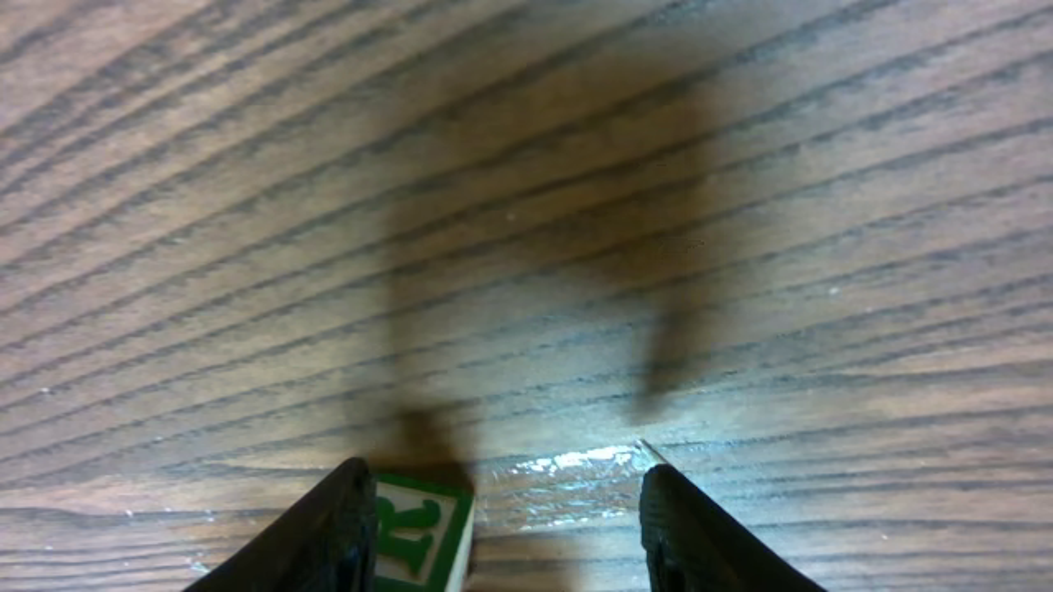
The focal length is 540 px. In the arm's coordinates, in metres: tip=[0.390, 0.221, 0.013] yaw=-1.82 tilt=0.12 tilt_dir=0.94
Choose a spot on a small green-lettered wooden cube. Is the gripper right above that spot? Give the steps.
Small green-lettered wooden cube: pixel (422, 508)
Going straight down, the gripper lands at: (531, 428)
Gap right in the picture ≈ -0.022 m
Gap up in the picture ≈ -0.018 m
Picture right, in the arm's axes = (cos(yaw), sin(yaw)) = (cos(-1.82), sin(-1.82)) = (-0.247, -0.969)
Picture up, in the arm's axes = (-sin(yaw), cos(yaw)) = (0.969, -0.247)
Move = gap right × picture right + gap up × picture up = -0.022 × (-0.247, -0.969) + (-0.018) × (0.969, -0.247) = (-0.012, 0.026) m
Target = tip + move = (0.390, 0.221) + (-0.012, 0.026) = (0.378, 0.247) m
Distance to move = √((-0.012)² + 0.026²) = 0.029 m
Lined up (within 0.02 m)? 0.029 ≥ 0.02, so no
